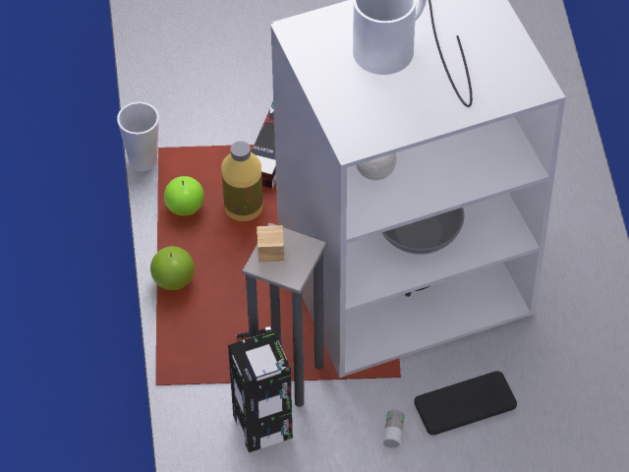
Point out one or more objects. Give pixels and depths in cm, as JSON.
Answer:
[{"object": "cup", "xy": [140, 134], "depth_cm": 321.7}, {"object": "phone", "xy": [465, 402], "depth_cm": 303.5}]

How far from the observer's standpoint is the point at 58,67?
4.306 metres

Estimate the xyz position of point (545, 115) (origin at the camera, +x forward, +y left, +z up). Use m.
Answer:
(2.798, -0.313, 0.163)

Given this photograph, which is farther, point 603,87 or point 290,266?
point 603,87

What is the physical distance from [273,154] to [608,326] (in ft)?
1.948

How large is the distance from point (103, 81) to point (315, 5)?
88.5 cm

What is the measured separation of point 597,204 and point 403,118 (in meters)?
0.651

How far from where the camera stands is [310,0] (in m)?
3.525

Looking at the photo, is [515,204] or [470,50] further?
[515,204]

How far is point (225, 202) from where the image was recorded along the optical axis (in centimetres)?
322.9

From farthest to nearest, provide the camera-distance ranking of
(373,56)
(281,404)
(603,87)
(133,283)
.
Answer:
(603,87) > (133,283) > (281,404) > (373,56)

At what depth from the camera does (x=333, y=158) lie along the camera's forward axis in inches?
105.94

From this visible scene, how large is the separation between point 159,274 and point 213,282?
9.4cm

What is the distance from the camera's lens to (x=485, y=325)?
10.211 ft

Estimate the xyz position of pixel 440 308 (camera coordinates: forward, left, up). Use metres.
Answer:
(3.132, -0.191, -0.109)

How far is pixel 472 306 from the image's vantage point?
313.4cm

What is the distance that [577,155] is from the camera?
3320 mm

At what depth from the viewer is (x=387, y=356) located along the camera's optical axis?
121.30 inches
